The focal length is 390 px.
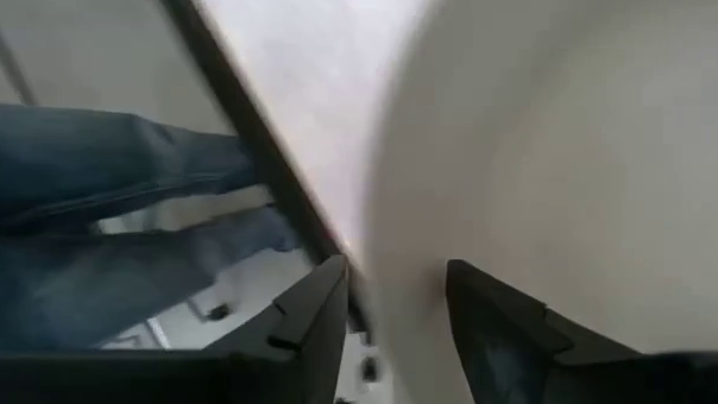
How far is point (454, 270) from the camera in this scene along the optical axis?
9.6 cm

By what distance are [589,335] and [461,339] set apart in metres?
0.033

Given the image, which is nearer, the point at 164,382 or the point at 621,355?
the point at 164,382

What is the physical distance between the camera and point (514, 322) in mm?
67

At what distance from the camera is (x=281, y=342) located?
2.38 inches

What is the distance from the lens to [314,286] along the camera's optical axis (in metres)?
0.083

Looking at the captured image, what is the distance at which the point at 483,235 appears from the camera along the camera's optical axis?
12.2cm

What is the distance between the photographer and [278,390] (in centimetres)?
4.8

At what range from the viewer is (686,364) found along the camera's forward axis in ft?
0.116

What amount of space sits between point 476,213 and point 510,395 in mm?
63

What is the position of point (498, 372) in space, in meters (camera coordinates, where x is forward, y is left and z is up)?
(0.072, -0.026, -0.032)

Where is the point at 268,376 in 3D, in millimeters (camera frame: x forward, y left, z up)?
(44, 11, -20)

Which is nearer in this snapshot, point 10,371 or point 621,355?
point 10,371

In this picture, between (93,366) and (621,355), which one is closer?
(93,366)

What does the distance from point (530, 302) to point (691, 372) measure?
0.133ft

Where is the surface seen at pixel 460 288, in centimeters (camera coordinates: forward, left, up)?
(9.0, -2.4, -2.0)

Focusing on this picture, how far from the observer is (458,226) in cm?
12.2

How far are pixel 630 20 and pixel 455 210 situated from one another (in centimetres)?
7.0

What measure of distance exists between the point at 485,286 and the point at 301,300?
0.039 meters

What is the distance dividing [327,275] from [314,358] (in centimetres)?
2.6

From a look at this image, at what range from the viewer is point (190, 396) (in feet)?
0.116
